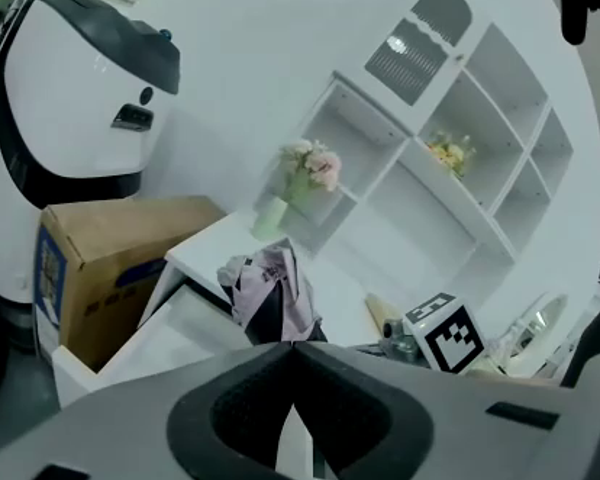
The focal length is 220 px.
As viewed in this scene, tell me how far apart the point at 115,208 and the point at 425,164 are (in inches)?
37.08

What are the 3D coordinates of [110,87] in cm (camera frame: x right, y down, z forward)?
(-43.6, -35.5, 34.4)

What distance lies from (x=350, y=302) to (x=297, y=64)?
0.933 meters

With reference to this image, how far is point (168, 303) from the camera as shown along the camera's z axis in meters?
0.378

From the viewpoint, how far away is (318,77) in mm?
766

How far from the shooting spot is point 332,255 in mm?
976

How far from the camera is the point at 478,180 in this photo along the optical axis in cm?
77.1

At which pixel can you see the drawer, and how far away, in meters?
(174, 318), 0.420 meters

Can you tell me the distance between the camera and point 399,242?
0.966m

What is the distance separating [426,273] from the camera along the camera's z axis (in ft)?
3.313

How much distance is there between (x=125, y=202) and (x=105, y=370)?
0.407m

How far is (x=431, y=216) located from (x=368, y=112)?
58.2 cm

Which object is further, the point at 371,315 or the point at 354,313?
the point at 371,315

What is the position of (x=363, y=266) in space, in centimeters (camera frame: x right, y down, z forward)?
(29.3, 12.1, 99.2)

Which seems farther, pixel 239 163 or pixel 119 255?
pixel 239 163

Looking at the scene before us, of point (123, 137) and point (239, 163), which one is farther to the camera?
point (239, 163)

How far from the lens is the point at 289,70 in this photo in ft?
2.487

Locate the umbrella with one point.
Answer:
[267,290]

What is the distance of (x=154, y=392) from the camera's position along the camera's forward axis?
5.4 cm
